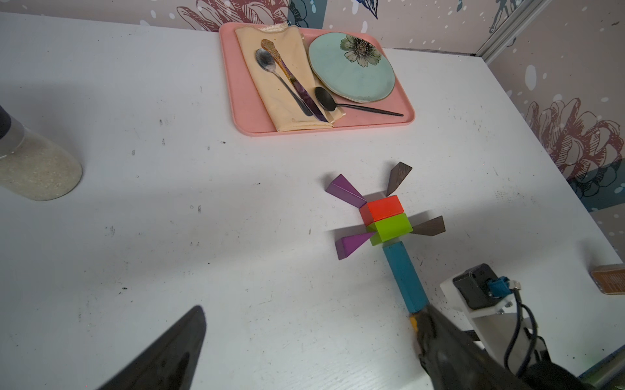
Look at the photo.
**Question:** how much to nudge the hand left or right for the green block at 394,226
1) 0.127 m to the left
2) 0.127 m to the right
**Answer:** 2) 0.127 m to the right

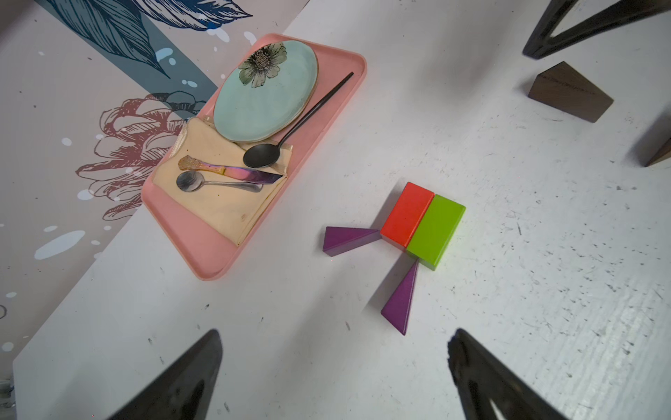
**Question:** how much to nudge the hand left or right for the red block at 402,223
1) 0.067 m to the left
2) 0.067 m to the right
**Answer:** 2) 0.067 m to the right

